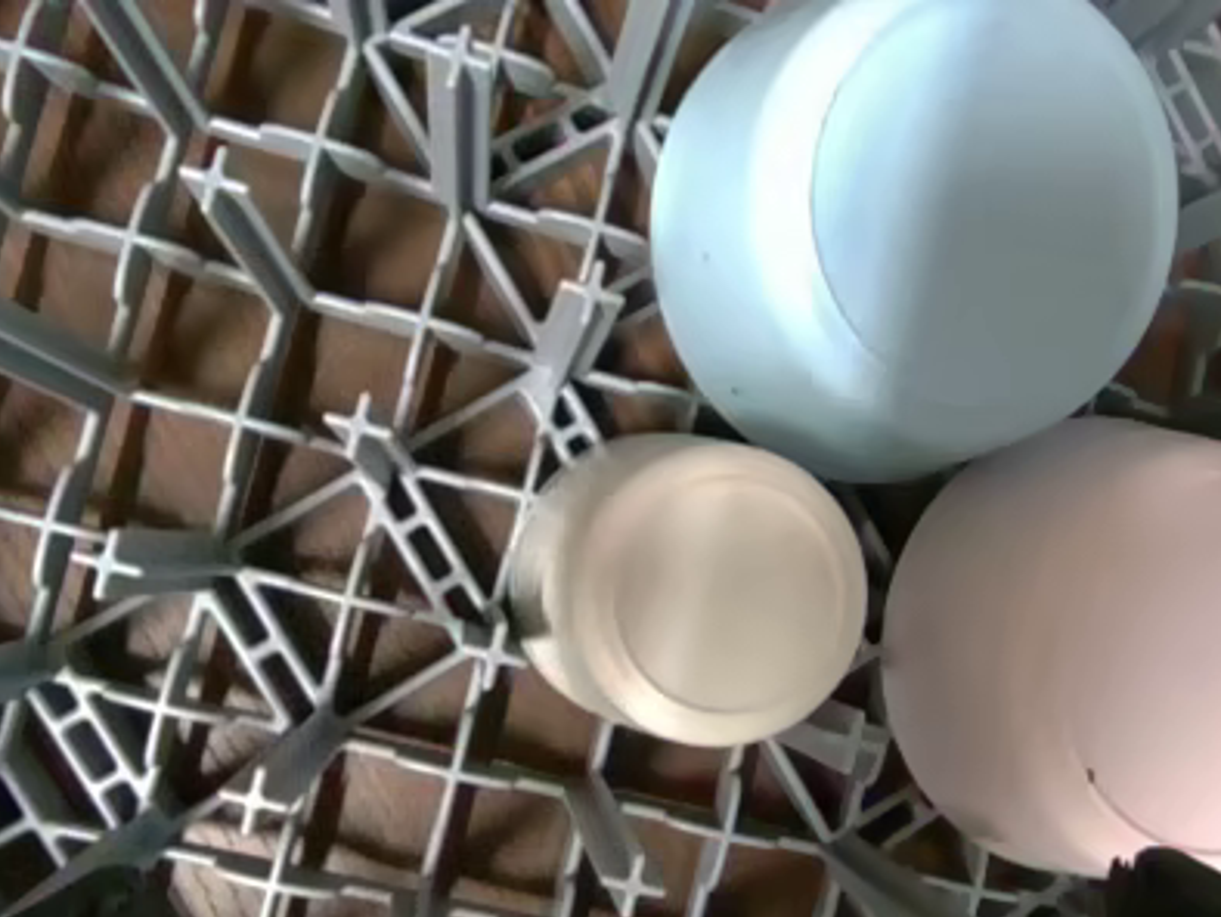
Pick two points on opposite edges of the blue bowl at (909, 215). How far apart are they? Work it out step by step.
Physical span ≈ 11.4 cm
Edges: (652, 241), (1172, 241)
Span in the image = 1172 − 652 = 520 px
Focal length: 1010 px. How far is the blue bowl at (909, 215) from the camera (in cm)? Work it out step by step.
Depth = focal length × physical span ÷ span in the image = 1010 × 11.4 ÷ 520 = 22.1 cm
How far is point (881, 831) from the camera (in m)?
0.293
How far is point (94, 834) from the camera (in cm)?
26.4
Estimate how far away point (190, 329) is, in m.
0.277
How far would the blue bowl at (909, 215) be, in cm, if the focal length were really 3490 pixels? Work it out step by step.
Depth = focal length × physical span ÷ span in the image = 3490 × 11.4 ÷ 520 = 76.5 cm
